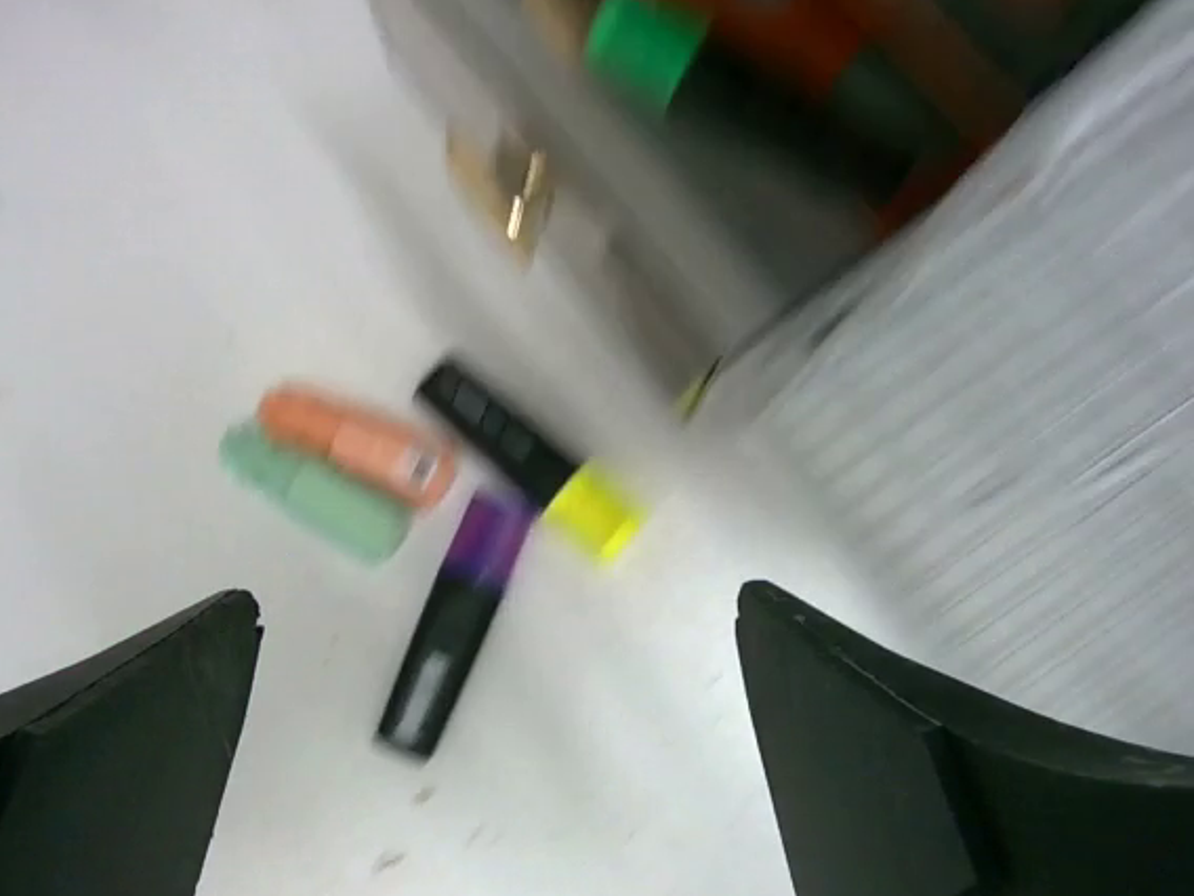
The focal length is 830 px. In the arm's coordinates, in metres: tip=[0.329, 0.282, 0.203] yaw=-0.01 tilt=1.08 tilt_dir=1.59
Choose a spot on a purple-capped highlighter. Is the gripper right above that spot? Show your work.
Purple-capped highlighter: pixel (455, 627)
Where the gripper would land: (540, 638)
Gap right in the image ≈ -0.031 m
Gap up in the image ≈ 0.004 m
Image right, in the arm's axes = (cos(yaw), sin(yaw)) = (cos(-0.01), sin(-0.01)) = (1.000, -0.010)
Image up, in the arm's axes = (-sin(yaw), cos(yaw)) = (0.010, 1.000)
Move = gap right × image right + gap up × image up = -0.031 × (1.000, -0.010) + 0.004 × (0.010, 1.000) = (-0.031, 0.004) m
Target = tip + move = (0.329, 0.282) + (-0.031, 0.004) = (0.298, 0.286) m
Length of the move = √((-0.031)² + 0.004²) = 0.031 m
Lined up (within 0.02 m)? 0.031 ≥ 0.02, so no
